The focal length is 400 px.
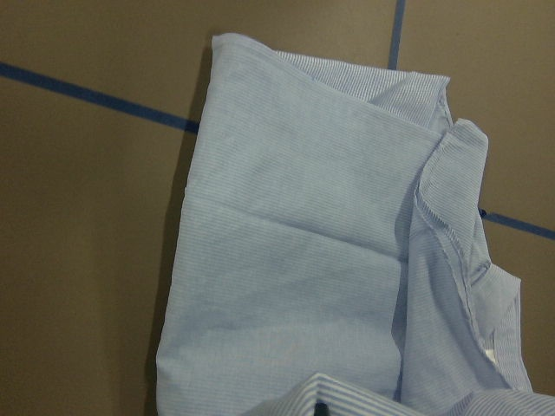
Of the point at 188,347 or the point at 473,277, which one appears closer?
the point at 188,347

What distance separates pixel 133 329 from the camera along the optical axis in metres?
0.288

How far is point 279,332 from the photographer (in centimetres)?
30.9

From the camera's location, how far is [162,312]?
0.961 ft

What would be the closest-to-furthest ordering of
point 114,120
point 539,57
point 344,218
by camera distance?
1. point 114,120
2. point 344,218
3. point 539,57

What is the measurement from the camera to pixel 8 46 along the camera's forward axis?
290 millimetres

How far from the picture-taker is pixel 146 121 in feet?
1.028

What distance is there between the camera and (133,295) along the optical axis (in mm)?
291

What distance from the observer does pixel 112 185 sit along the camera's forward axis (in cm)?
29.9

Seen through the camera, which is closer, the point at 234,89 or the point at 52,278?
the point at 52,278

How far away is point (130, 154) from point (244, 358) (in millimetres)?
174

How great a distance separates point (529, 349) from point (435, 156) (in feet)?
0.725

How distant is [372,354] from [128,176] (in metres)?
0.239

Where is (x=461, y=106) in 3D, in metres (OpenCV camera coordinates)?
(0.192, -0.109, 0.422)

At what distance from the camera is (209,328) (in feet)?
0.953

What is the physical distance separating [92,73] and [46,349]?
20.4 centimetres

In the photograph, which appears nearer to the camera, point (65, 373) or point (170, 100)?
point (65, 373)

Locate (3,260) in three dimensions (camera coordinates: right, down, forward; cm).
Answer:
(-18.6, 3.4, 27.2)

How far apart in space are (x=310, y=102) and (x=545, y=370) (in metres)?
0.361

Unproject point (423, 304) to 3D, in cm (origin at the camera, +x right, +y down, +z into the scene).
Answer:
(12.6, 8.1, 34.8)

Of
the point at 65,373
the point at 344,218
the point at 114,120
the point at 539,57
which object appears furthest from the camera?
the point at 539,57

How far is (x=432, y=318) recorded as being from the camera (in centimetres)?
34.8

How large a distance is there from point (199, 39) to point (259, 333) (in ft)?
0.802
